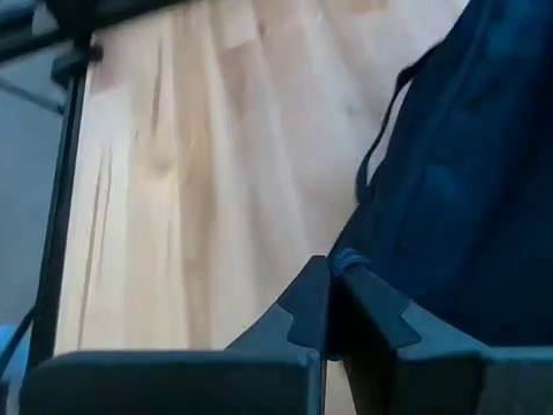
Checking: how far is the spot at pixel 65,118 from my camera right now, in m?
around 0.377m
whats closer to the camera the spot at pixel 169,180 or the spot at pixel 105,341
the spot at pixel 105,341
Which lies at the greater depth: the spot at pixel 336,99 or the spot at pixel 378,368?
the spot at pixel 336,99
